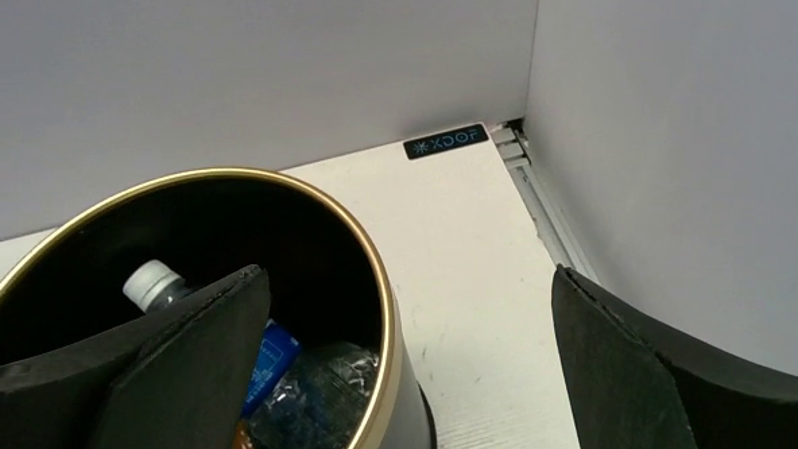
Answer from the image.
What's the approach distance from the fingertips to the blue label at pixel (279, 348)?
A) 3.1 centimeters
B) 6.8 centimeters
B) 6.8 centimeters
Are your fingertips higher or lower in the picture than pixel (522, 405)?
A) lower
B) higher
B) higher
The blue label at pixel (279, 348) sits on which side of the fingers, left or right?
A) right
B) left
B) left
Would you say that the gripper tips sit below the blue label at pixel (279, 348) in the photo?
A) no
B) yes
A) no
